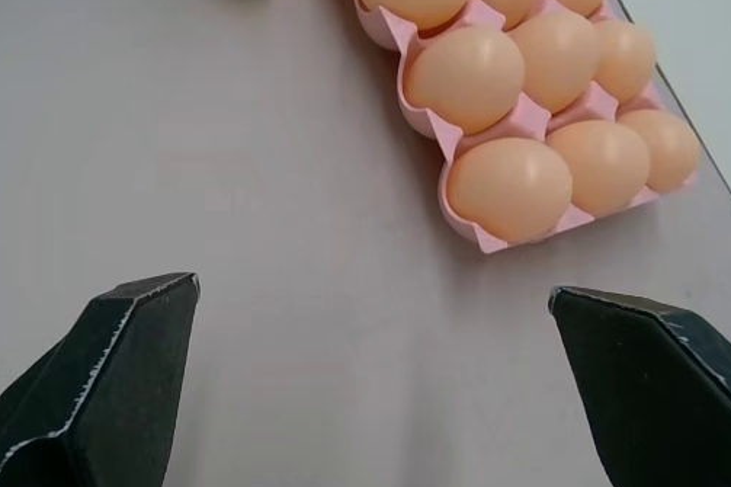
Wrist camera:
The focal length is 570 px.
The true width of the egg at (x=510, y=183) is 1.7 in.
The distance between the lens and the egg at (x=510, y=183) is 8.0 in.
